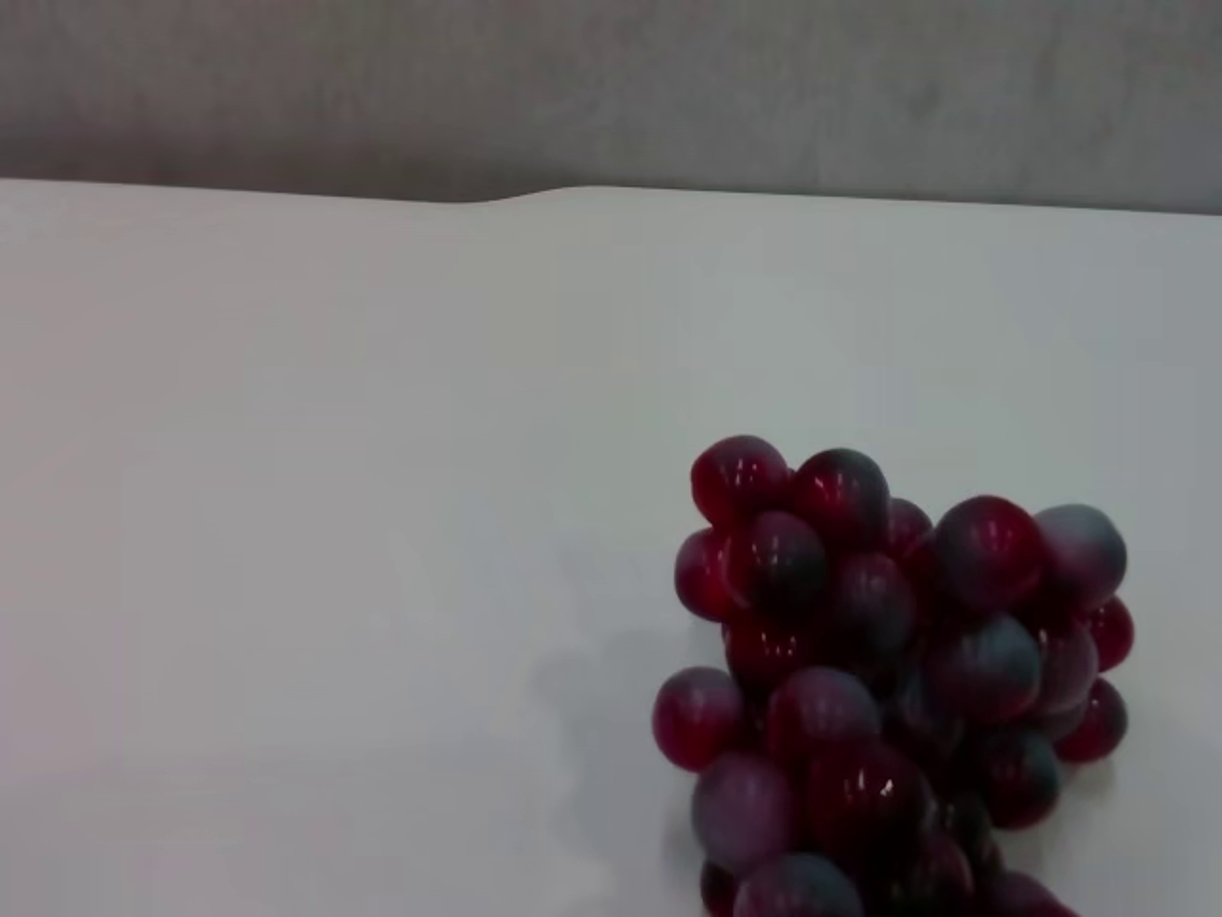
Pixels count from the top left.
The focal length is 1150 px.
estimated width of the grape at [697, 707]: 0.019 metres
